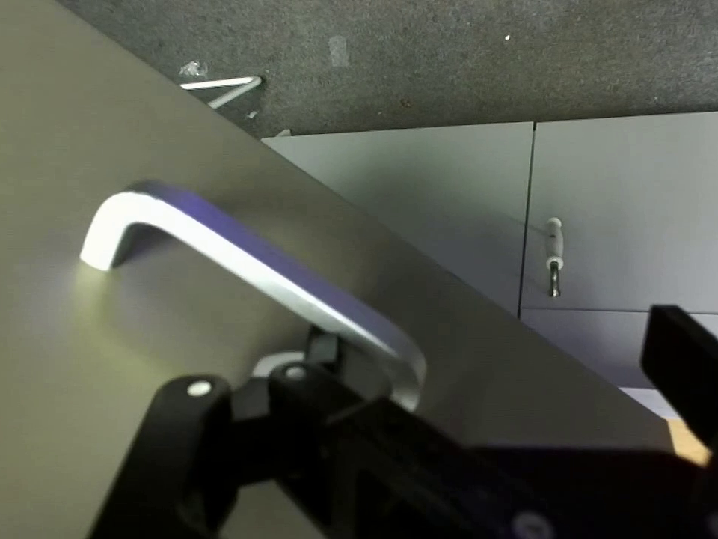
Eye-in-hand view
the surface at [384, 285] depth from viewpoint: 18 cm.
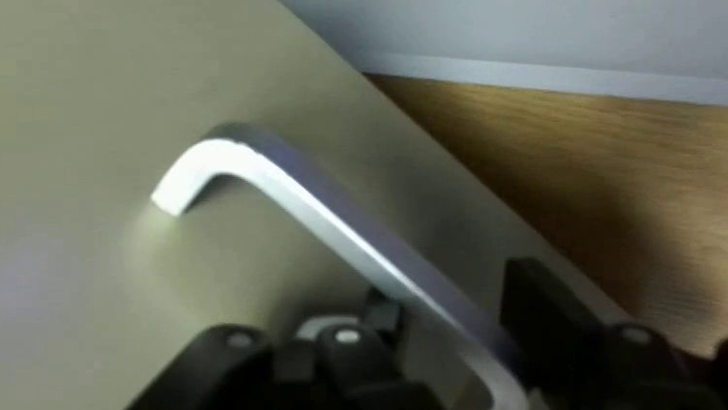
the surface at [202, 76] depth from viewpoint: 19 cm.
